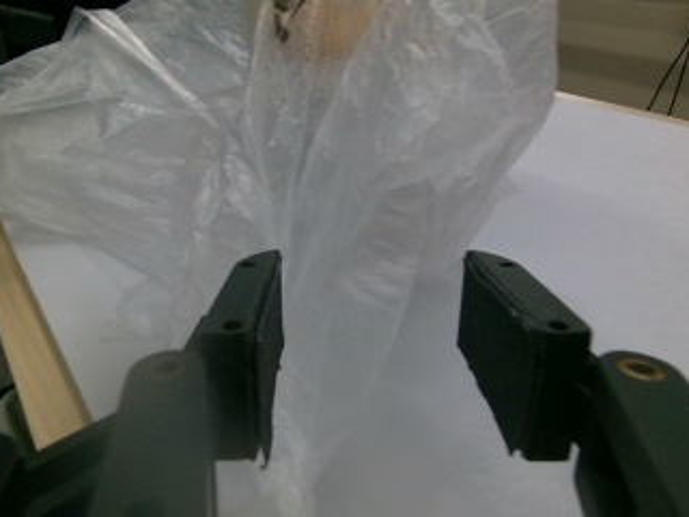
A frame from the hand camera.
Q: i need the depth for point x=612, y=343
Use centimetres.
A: The range from the camera to point x=612, y=343 is 23.3 centimetres.
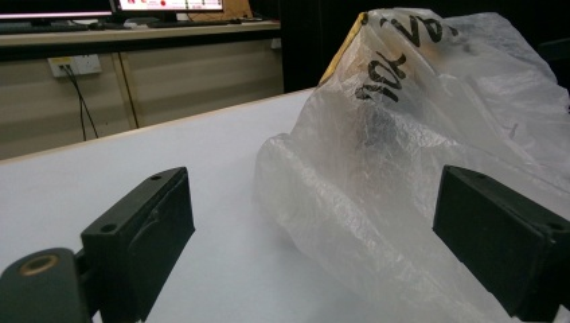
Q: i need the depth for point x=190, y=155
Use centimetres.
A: The range from the camera to point x=190, y=155 is 38.5 centimetres.
